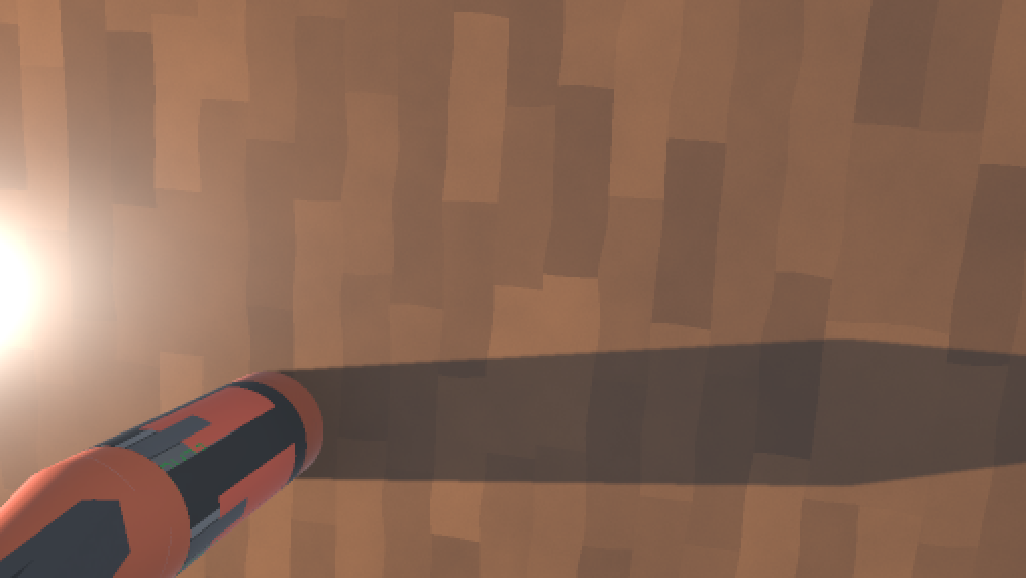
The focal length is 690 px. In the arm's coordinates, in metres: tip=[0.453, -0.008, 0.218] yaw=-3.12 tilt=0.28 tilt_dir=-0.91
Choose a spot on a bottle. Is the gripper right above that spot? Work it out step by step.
Bottle: pixel (168, 484)
Spot straight below the gripper: (632, 293)
Offset right in the picture ≈ -0.129 m
Offset up in the picture ≈ -0.049 m
Picture right, in the arm's axes = (cos(yaw), sin(yaw)) = (cos(-3.12), sin(-3.12)) = (-1.000, -0.022)
Picture up, in the arm's axes = (-sin(yaw), cos(yaw)) = (0.022, -1.000)
Move = offset right · picture right + offset up · picture up = -0.129 · (-1.000, -0.022) + (-0.049) · (0.022, -1.000) = (0.128, 0.052) m
Target = tip + move = (0.453, -0.008) + (0.128, 0.052) = (0.581, 0.044) m
Length of the move = √(0.128² + 0.052²) = 0.138 m
Lined up (within 0.02 m)? 0.138 ≥ 0.02, so no
